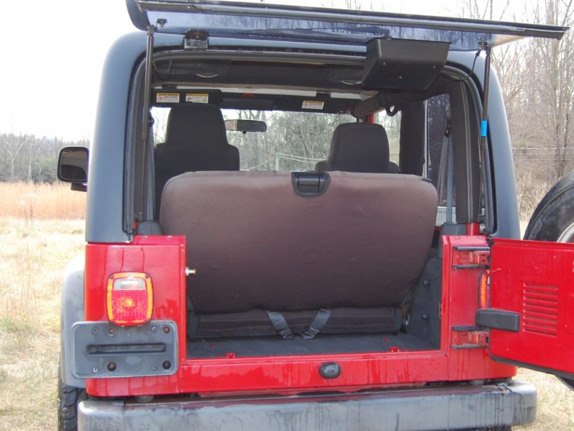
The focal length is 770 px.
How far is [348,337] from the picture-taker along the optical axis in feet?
12.7

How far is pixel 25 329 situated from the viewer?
7314 millimetres

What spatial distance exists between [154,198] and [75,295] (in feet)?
2.04

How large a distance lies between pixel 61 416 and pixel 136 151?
114cm

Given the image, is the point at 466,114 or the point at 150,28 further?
the point at 466,114

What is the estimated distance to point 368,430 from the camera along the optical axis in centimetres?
302

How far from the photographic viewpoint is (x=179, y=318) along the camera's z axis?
2979mm

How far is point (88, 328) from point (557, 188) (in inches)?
77.1

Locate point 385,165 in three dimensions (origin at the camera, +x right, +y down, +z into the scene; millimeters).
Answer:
(539, -275, 4225)

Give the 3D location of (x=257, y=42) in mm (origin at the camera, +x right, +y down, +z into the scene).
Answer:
(-117, -699, 3197)

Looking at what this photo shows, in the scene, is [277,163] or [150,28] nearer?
[150,28]

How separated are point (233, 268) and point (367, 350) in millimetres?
709

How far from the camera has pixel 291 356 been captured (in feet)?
10.3

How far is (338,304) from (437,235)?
1.97 ft

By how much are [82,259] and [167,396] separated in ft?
2.35

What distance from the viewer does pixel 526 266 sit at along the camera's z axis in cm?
301

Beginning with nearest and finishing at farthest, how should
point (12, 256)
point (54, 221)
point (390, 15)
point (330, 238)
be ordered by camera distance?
point (390, 15)
point (330, 238)
point (12, 256)
point (54, 221)

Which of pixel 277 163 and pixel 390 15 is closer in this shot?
pixel 390 15

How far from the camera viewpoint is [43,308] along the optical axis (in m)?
8.42

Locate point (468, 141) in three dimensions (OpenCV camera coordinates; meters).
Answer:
(0.83, -0.34, 3.52)

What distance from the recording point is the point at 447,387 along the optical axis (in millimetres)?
3245

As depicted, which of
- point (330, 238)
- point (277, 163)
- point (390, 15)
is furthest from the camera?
point (277, 163)

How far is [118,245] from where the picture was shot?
2961 millimetres
